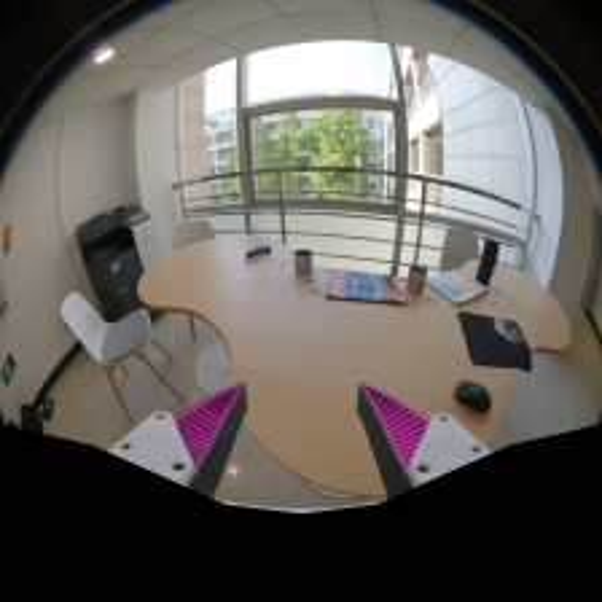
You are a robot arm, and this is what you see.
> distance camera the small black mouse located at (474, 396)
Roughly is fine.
38 centimetres.
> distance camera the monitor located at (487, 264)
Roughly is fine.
79 centimetres.
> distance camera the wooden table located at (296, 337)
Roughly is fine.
63 centimetres.
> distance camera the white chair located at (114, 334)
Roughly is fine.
109 centimetres.
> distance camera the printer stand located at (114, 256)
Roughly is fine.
147 centimetres.
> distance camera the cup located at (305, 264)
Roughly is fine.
90 centimetres.
